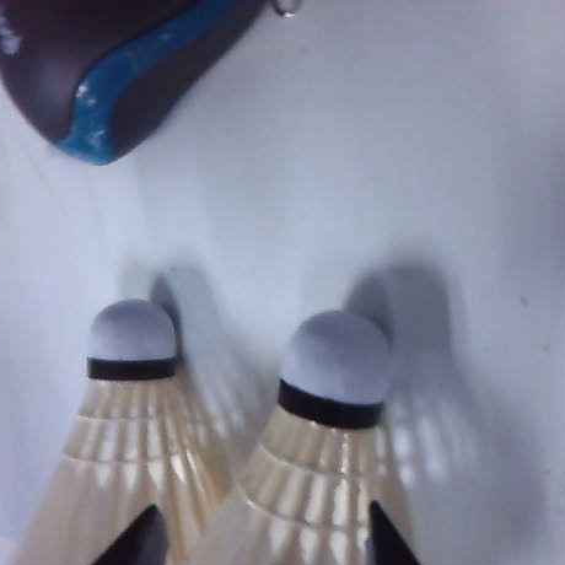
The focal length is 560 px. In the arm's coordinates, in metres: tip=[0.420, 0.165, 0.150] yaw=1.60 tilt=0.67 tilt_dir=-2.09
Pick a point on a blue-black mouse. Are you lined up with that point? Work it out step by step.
Blue-black mouse: at (106, 62)
Where the gripper would land if lowered vertically: (385, 422)
Offset right in the image: about -0.069 m
Offset up in the image: about 0.081 m
Image right, in the arm's axes = (cos(yaw), sin(yaw)) = (cos(1.60), sin(1.60)) = (-0.029, 1.000)
Image up, in the arm's axes = (-sin(yaw), cos(yaw)) = (-1.000, -0.029)
Move = offset right * image right + offset up * image up = -0.069 * (-0.029, 1.000) + 0.081 * (-1.000, -0.029) = (-0.079, -0.071) m
New position = tip + move = (0.420, 0.165) + (-0.079, -0.071) = (0.341, 0.094) m
Distance to move = sqrt((-0.079)^2 + (-0.071)^2) = 0.106 m
Lined up (within 0.02 m)? 0.106 >= 0.02, so no
